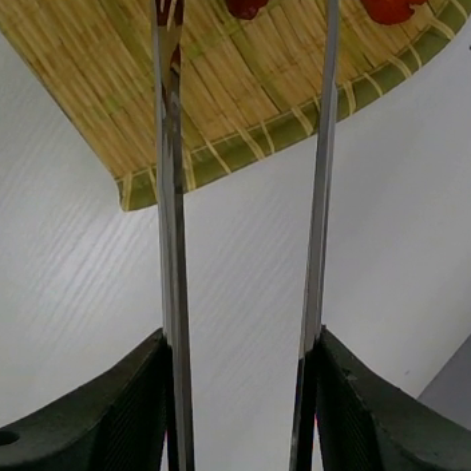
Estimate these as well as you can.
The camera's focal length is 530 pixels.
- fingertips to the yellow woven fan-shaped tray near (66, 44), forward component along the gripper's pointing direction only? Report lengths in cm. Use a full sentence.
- Counting only the direction the gripper points, the yellow woven fan-shaped tray near (66, 44) is ahead of the jaw tips by 12.2 centimetres.
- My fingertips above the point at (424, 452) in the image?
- Yes.
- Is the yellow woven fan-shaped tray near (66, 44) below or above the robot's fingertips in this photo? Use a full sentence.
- The yellow woven fan-shaped tray near (66, 44) appears above the robot's fingertips in the photo.
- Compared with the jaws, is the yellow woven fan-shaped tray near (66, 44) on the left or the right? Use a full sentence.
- Measured against the claw, the yellow woven fan-shaped tray near (66, 44) lies left.
